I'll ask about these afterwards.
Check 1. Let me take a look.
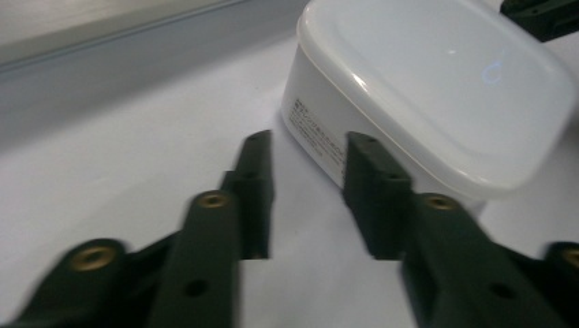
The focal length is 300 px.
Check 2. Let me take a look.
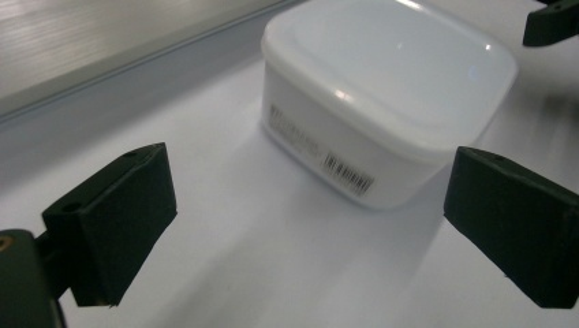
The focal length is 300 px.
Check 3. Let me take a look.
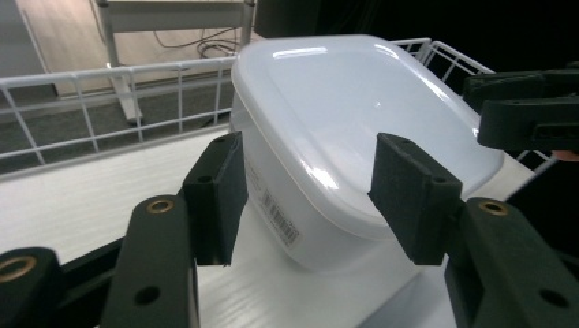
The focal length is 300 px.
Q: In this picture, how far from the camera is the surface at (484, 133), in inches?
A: roughly 5.7 in
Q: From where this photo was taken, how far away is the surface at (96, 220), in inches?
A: roughly 13.5 in
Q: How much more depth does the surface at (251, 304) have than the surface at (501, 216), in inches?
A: roughly 9.7 in
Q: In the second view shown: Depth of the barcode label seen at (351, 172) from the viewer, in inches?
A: roughly 6.2 in
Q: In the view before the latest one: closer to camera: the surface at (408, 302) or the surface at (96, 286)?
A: the surface at (96, 286)
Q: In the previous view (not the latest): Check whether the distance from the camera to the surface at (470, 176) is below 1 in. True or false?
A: false
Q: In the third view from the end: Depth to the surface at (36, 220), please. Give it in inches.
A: roughly 4.5 in
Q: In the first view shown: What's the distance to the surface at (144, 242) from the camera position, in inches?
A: roughly 4.8 in
